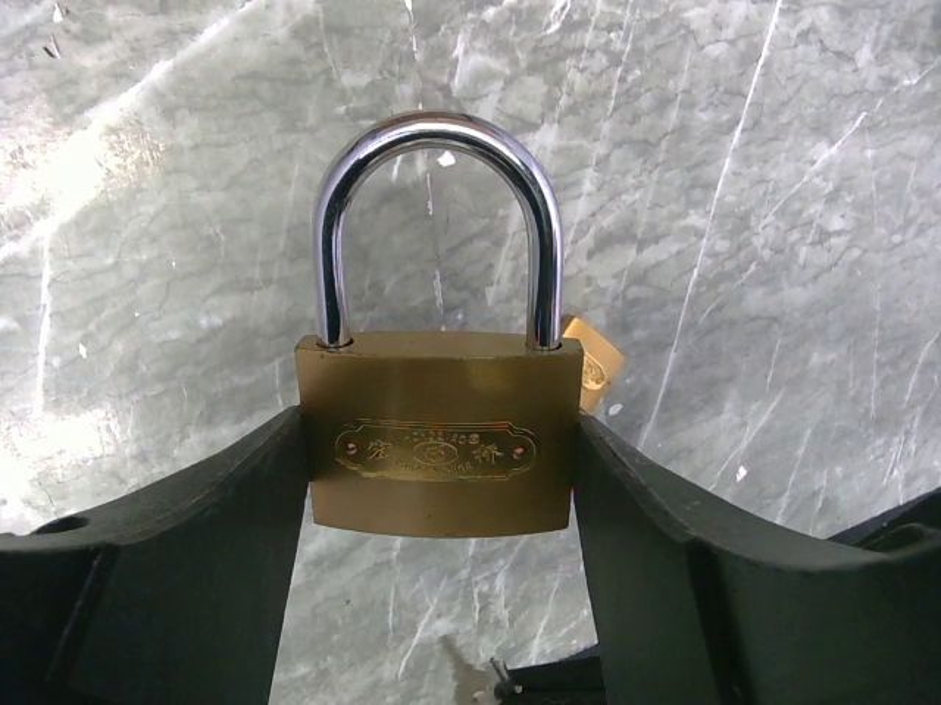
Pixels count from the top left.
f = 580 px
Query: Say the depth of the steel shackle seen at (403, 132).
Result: about 12 cm
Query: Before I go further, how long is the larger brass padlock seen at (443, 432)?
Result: about 10 cm
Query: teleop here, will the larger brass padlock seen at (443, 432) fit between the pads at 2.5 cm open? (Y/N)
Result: N
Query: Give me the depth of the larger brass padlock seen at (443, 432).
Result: about 13 cm
